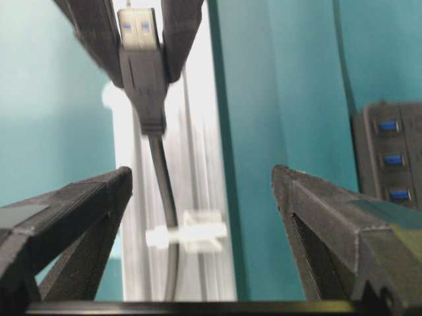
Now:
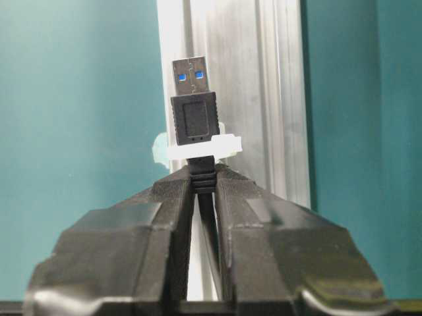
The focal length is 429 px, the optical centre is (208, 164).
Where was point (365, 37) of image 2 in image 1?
[256, 15]
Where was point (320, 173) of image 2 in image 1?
[230, 110]
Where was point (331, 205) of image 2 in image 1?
[240, 134]
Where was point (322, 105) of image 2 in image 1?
[228, 61]
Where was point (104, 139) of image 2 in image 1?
[62, 85]
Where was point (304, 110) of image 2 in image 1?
[214, 62]
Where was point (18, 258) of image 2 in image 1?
out of view
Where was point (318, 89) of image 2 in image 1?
[225, 50]
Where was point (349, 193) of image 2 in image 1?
[253, 125]
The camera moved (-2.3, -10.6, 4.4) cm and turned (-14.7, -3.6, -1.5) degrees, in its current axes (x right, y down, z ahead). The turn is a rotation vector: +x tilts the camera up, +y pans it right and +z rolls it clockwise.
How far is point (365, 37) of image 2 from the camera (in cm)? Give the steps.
Match in image 1: (256, 15)
Lens distortion: small
With the camera's turn undone = (256, 15) rotated by (14.7, 3.6, 1.5) degrees = (298, -124)
Shift in y = -124 - 37 = -161 px
Pixels from centre = -124 - 164 = -288 px
Depth = (focal length * move down - pixels from centre * move ahead) / shift = (429 * (-10.6) - (-288) * 4.4) / (-161) = (-4547.4 - (-1267.2)) / (-161) = -3280.2 / (-161) = 20.4 cm
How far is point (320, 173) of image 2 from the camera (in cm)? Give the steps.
Match in image 1: (230, 110)
Lens distortion: small
With the camera's turn undone = (230, 110) rotated by (14.7, 3.6, 1.5) degrees = (263, -8)
Shift in y = -8 - 173 = -181 px
Pixels from centre = -8 - 164 = -172 px
Depth = (focal length * move down - pixels from centre * move ahead) / shift = (429 * (-10.6) - (-172) * 4.4) / (-181) = (-4547.4 - (-756.8)) / (-181) = -3790.6 / (-181) = 20.9 cm
